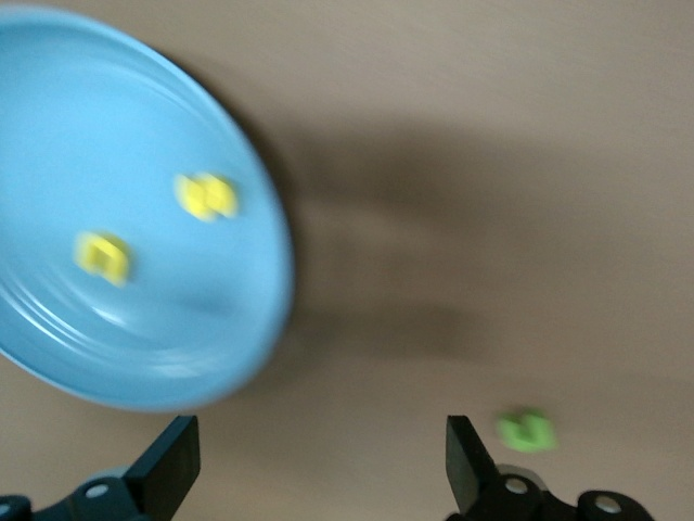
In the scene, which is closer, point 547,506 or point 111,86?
point 547,506

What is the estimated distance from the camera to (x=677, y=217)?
184mm

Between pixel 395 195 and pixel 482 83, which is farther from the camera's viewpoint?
pixel 395 195

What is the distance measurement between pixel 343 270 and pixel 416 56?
0.10 metres

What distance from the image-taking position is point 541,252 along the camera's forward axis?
7.81 inches

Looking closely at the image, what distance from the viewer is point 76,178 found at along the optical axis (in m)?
0.21

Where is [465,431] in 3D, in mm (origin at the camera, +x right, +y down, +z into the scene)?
(37, 53, 134)

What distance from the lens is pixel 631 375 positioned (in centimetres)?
21.7

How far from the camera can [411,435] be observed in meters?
0.25

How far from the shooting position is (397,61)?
0.17m

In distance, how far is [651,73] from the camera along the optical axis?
0.541 feet

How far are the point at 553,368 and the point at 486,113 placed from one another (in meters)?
0.14

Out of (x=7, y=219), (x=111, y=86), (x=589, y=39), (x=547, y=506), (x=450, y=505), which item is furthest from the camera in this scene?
(x=450, y=505)

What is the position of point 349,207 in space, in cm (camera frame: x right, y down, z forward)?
(0.0, -2.8, 20.3)

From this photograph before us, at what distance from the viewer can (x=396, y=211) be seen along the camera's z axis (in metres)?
0.20

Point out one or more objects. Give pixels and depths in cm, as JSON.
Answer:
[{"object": "blue plate", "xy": [65, 141], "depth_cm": 20.4}]

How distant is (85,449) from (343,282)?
0.773ft

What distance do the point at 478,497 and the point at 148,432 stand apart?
0.25 meters
